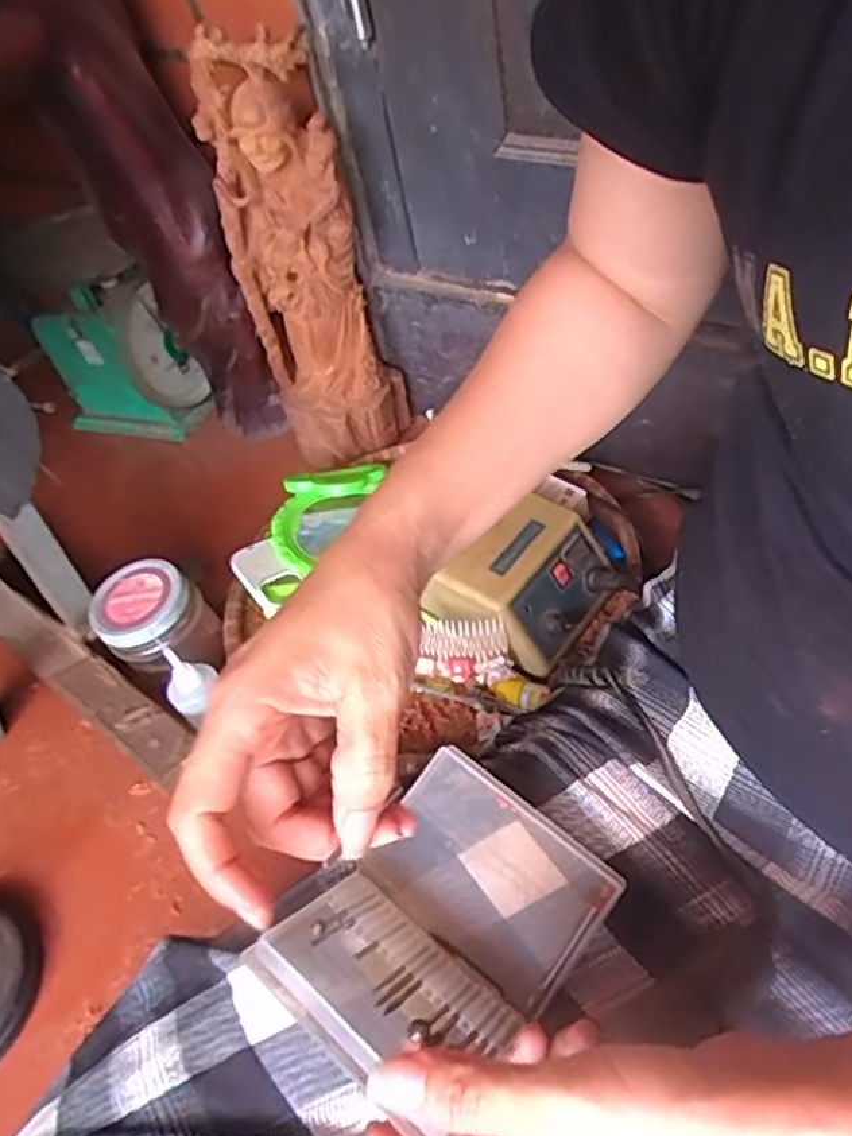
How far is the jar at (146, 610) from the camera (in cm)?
60.5
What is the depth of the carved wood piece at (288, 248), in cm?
66.7
